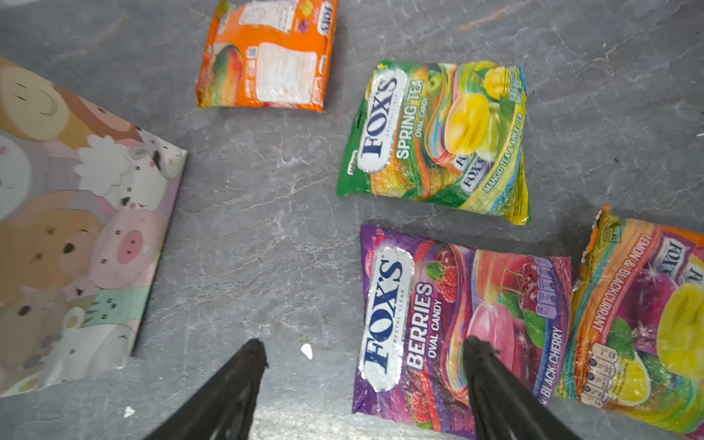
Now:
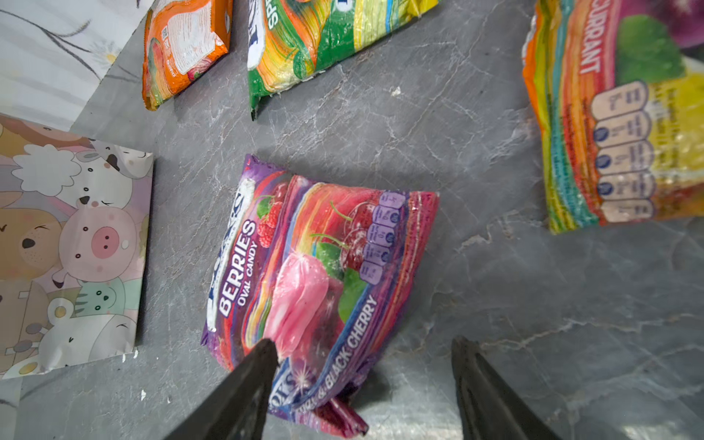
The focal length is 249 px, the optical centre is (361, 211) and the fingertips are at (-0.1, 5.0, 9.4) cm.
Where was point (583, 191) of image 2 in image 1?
[576, 384]
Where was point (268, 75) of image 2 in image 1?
[379, 185]
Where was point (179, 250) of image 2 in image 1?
[213, 274]
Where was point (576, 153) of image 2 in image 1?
[578, 363]
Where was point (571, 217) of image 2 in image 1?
[566, 392]
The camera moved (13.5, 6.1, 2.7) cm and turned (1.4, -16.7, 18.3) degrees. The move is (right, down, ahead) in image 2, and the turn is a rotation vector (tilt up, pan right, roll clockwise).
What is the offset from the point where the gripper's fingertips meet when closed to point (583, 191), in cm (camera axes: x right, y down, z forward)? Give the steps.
Same point in image 1: (576, 384)
Lens distortion: small
Without the rotation = (576, 384) rotated by (-1.4, 16.7, -18.3) degrees = (838, 348)
Shift in x = 838 - 583 = 255 px
Pixels from centre = 838 - 361 = 477 px
Depth = (focal length * move right - pixels from centre * move ahead) / shift = (249 * 13.5 - 477 * 2.7) / 255 = (3361.5 - 1287.9) / 255 = 2073.6 / 255 = 8.1 cm
Right of the camera = (x - centre x) * depth / focal length = (583 - 361) * 8.1 / 249 = 7.2 cm
Down from the camera = (y - centre y) * depth / focal length = (191 - 211) * 8.1 / 249 = -0.7 cm
Offset = (right, down, depth) - fingertips = (7.2, -0.7, 8.1) - (-0.1, 5.0, 9.4) = (7.3, -5.7, -1.3) cm
Between the fingers? no
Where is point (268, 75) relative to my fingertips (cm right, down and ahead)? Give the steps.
Same point in image 1: (379, 185)
Lens distortion: small
Without the rotation = (379, 185) rotated by (-1.4, 16.7, -18.3) degrees = (445, 173)
Shift in x = 445 - 268 = 177 px
Pixels from centre = 445 - 361 = 84 px
Depth = (focal length * move right - pixels from centre * move ahead) / shift = (249 * 13.5 - 84 * 2.7) / 177 = (3361.5 - 226.8) / 177 = 3134.7 / 177 = 17.7 cm
Right of the camera: about -6.6 cm
Down from the camera: about -9.1 cm
Offset = (right, down, depth) - fingertips = (-6.6, -9.1, 17.7) - (-0.1, 5.0, 9.4) = (-6.5, -14.1, 8.3) cm
Between the fingers? no
